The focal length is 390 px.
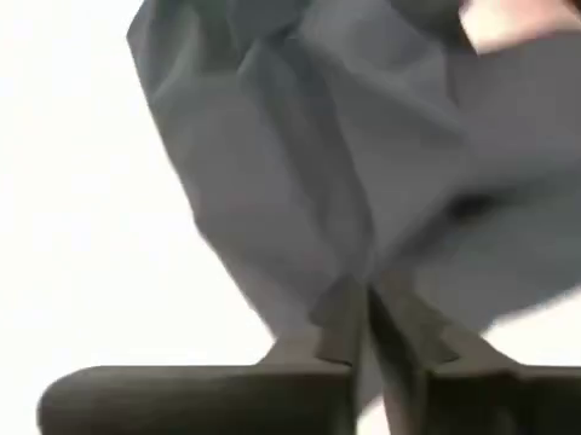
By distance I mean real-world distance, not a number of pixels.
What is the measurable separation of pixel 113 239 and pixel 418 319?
250 millimetres

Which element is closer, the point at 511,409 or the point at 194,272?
the point at 511,409

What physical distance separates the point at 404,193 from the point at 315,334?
14.6 centimetres

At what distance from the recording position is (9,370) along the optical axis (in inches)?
10.26

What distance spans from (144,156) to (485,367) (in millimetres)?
281

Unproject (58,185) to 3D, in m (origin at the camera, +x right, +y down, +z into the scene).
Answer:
(-0.167, -0.023, 0.298)

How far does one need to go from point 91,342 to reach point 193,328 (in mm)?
67

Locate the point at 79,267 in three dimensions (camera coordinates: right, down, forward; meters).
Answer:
(-0.141, 0.034, 0.274)

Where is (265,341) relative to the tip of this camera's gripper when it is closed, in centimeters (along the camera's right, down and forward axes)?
(-3.5, 5.5, 12.8)

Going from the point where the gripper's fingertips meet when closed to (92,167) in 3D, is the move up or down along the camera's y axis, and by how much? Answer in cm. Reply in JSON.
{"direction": "up", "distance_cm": 5.6}

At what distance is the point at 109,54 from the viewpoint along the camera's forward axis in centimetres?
32.8

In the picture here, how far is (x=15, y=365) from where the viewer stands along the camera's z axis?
0.857 ft

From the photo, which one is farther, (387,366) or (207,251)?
(207,251)

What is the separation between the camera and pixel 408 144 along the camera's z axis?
20.2cm

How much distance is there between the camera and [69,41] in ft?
1.11

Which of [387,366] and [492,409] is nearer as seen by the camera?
[492,409]

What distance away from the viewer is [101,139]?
0.30 m

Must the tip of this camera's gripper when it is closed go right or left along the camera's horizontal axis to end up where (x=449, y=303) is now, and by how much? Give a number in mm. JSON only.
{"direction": "right", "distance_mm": 64}

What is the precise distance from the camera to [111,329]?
0.26 metres

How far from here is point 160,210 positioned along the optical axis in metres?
0.28

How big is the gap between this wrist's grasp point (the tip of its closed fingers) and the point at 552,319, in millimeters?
169

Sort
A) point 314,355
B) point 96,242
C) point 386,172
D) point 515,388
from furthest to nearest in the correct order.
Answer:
point 96,242 → point 386,172 → point 314,355 → point 515,388

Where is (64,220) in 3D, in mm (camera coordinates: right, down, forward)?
(-157, 2, 288)

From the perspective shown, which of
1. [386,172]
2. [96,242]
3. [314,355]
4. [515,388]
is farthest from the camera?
[96,242]

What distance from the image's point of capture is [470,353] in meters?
0.06

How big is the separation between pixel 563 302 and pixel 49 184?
13.84 inches

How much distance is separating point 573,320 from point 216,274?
8.41 inches
